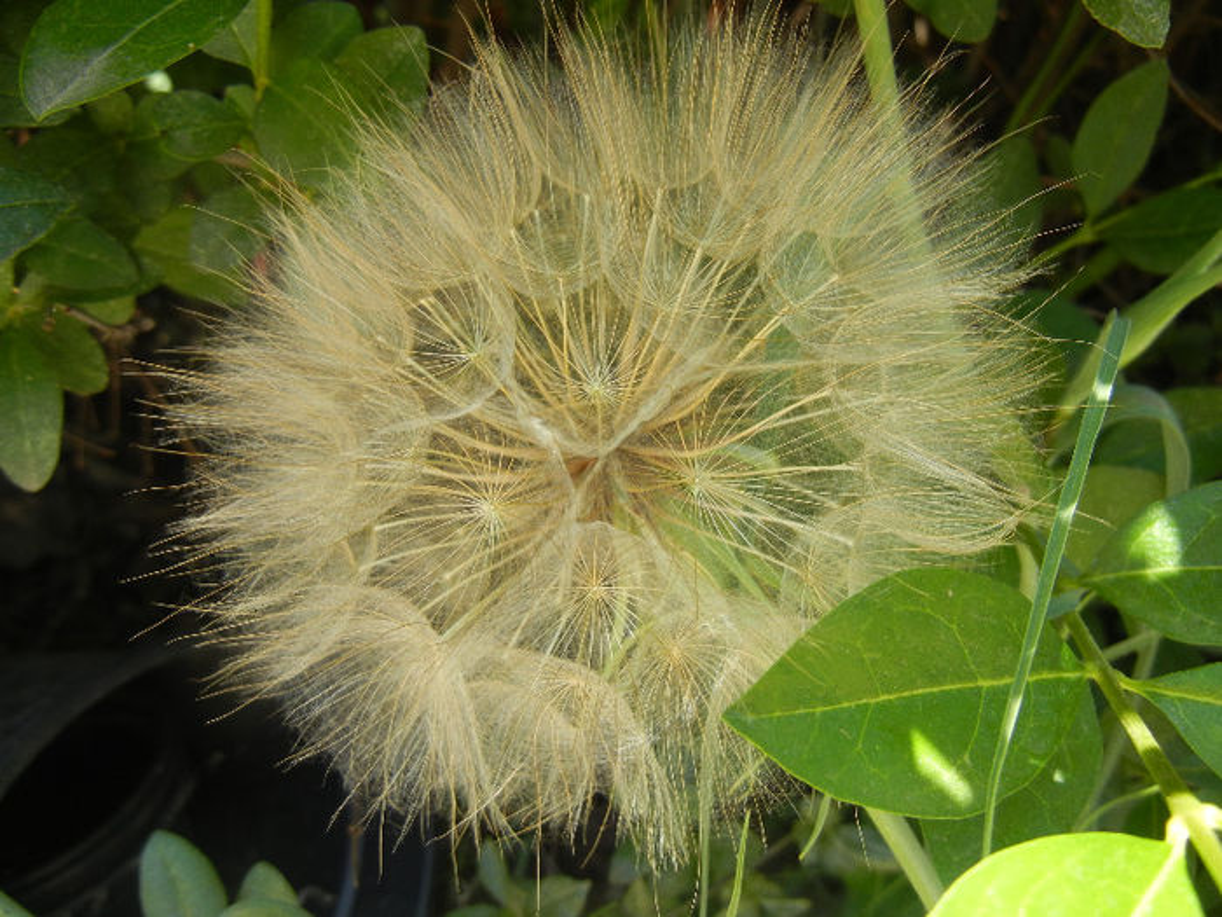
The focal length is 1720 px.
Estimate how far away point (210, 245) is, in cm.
23.7
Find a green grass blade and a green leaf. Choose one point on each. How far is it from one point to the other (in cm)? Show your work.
Green grass blade: at (1055, 554), depth ≈ 17.2 cm
Green leaf: at (912, 696), depth ≈ 18.4 cm
Offset across the image ≈ 2.0 cm
Depth offset = 18.4 - 17.2 = 1.2 cm
Straight-line distance = √(offset across the image² + depth offset²) = √(2.0² + 1.2²) = 2.3 cm
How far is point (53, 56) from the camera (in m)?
0.186
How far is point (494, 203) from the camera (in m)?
0.220
